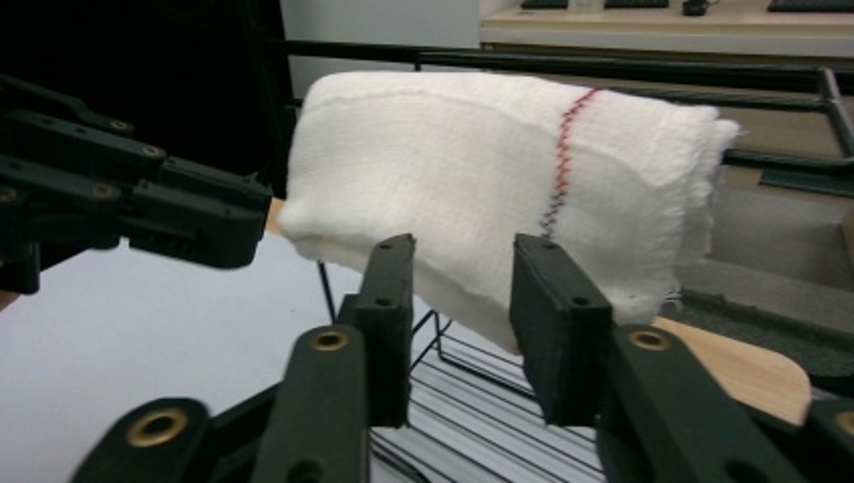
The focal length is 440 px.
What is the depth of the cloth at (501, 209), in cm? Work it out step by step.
Actual span ≈ 8.5 cm
Edges: (481, 332), (524, 76)
Span in pixels = √((524 - 481)² + (332 - 76)²) = 260 px
Distance = focal length · actual span / span in pixels = 440 · 8.5 / 260 = 14.4 cm
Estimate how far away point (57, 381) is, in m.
0.408
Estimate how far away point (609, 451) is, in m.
0.069
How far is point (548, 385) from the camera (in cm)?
7.8
